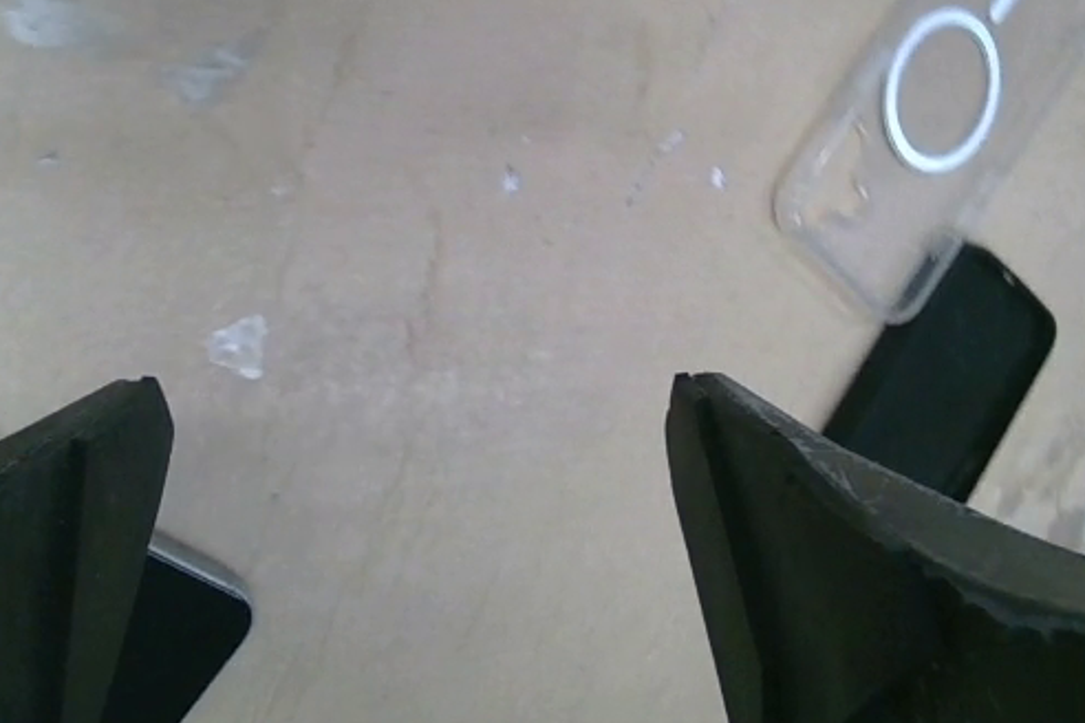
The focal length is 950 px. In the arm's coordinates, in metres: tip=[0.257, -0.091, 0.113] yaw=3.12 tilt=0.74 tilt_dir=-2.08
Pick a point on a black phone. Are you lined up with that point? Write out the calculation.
Black phone: pixel (953, 362)
Going straight down, the gripper lands at: (276, 256)
Offset right in the picture ≈ 0.248 m
Offset up in the picture ≈ -0.060 m
Picture right, in the arm's axes = (cos(yaw), sin(yaw)) = (cos(3.12), sin(3.12)) = (-1.000, 0.022)
Picture up, in the arm's axes = (-sin(yaw), cos(yaw)) = (-0.022, -1.000)
Move = offset right · picture right + offset up · picture up = 0.248 · (-1.000, 0.022) + (-0.060) · (-0.022, -1.000) = (-0.247, 0.065) m
Goal = tip + move = (0.257, -0.091) + (-0.247, 0.065) = (0.010, -0.026) m
Length of the move = √((-0.247)² + 0.065²) = 0.255 m
Lined up (within 0.02 m)? 0.255 ≥ 0.02, so no
